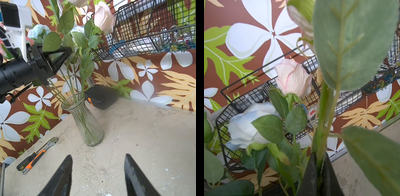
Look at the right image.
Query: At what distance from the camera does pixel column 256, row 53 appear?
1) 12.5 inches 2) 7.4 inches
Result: 1
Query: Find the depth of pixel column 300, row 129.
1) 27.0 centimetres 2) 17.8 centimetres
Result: 2
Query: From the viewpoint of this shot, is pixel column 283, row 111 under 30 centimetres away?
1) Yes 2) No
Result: 1
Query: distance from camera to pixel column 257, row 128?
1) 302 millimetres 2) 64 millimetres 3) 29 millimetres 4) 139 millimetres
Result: 4
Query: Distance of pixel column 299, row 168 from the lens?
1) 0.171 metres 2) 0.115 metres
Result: 1
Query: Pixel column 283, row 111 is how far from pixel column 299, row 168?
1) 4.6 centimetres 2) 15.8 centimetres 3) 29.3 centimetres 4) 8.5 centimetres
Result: 4
